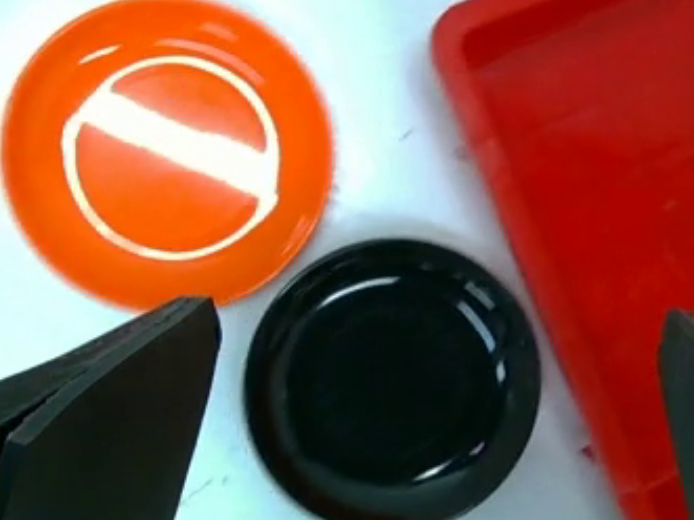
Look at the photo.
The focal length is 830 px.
> What depth does the camera see the orange plate at (166,149) at?
about 415 millimeters
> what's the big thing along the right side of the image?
It's a red plastic tray.
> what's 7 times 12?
7 times 12 is 84.
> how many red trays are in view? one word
One
> Depth-wise, the surface at (462,97) or the surface at (347,116): which comes first?
the surface at (462,97)
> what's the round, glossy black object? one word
Plate
